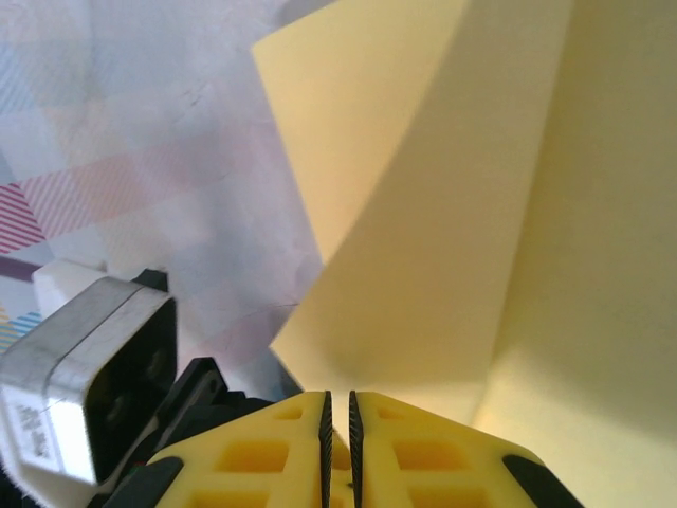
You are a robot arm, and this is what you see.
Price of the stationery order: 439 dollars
what is distance of the surface at (251, 196) to the camera
A rough figure will do. Tell me briefly.

Depth: 14 cm.

I need to know which of the surface at (314, 156) and the surface at (135, 192) is farther from the camera. Tell me briefly.

My answer is the surface at (135, 192).

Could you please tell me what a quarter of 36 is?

A quarter of 36 is 9.

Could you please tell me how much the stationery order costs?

439 dollars

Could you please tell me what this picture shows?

It is a close view of folded yellow paper on a pale, checked and striped cover, with yellow gripper fingers at the bottom and a silver and black device at the lower left.

Report the depth value at the creased paper at (456, 233). A rough figure will do. Tell me briefly.

The creased paper at (456, 233) sits about 9 cm away.

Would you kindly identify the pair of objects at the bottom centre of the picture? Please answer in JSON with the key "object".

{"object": "gripper fingers"}

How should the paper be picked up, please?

Gently, by a loose edge

